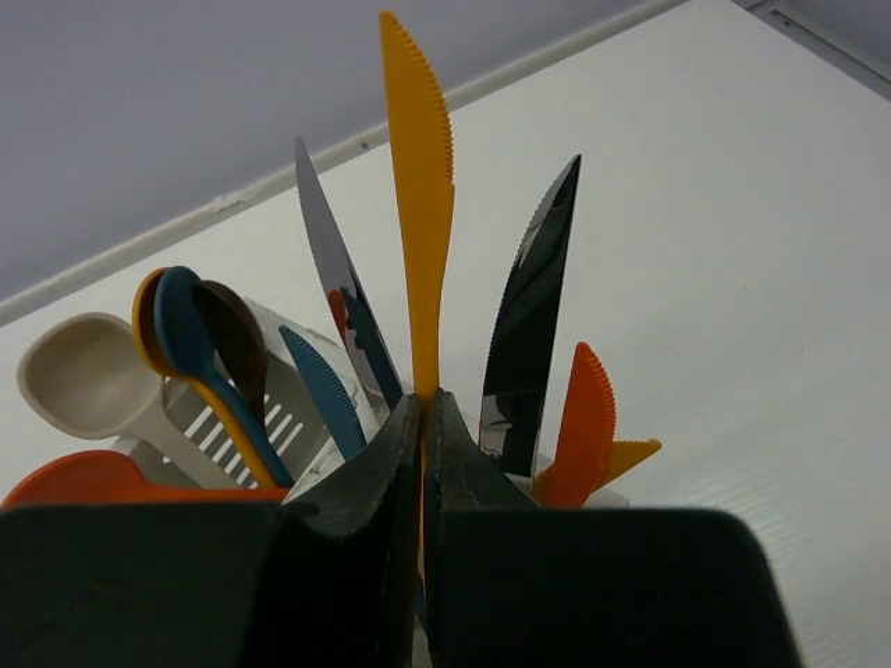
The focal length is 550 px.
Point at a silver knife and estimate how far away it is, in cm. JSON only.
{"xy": [518, 368], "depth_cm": 14.2}
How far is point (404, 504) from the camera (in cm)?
8.3
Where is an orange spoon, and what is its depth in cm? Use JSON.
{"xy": [93, 476], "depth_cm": 18.6}
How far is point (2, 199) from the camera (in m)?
0.441
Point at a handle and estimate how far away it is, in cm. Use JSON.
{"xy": [153, 425], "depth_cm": 22.1}
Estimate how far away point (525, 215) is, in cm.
40.9
